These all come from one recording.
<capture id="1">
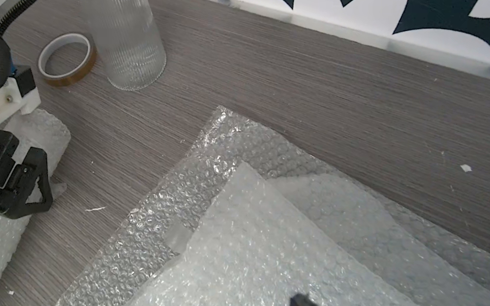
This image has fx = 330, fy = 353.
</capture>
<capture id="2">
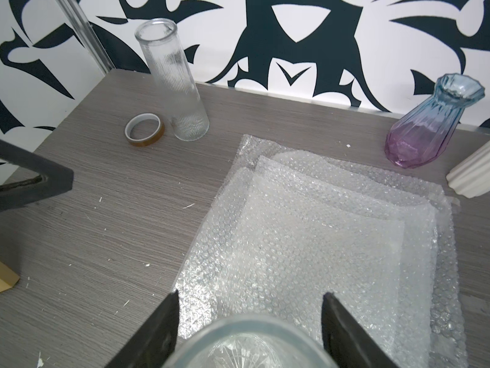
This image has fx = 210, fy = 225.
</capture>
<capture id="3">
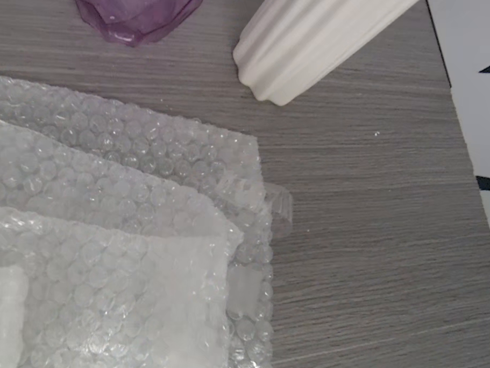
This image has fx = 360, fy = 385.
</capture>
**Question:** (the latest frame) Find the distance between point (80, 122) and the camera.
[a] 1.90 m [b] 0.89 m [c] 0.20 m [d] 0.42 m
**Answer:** [c]

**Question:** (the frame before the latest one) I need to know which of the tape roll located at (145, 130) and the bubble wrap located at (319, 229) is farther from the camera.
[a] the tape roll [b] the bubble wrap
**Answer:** [a]

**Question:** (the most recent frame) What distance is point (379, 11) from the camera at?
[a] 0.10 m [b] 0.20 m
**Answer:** [b]

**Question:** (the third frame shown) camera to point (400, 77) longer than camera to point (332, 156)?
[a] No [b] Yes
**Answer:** [b]

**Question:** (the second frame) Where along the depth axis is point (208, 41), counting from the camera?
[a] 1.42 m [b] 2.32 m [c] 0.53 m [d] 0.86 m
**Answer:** [c]

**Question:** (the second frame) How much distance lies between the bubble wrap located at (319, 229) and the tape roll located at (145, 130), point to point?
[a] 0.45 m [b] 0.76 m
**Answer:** [a]

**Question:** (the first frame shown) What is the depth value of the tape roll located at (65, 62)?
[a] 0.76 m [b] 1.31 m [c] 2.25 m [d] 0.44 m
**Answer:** [d]

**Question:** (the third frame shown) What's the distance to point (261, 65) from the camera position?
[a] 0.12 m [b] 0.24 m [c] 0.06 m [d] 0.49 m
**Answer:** [b]

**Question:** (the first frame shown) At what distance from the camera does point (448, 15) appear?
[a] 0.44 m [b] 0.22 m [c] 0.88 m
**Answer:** [a]

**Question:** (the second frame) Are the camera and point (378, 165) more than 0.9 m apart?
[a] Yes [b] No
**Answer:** [b]

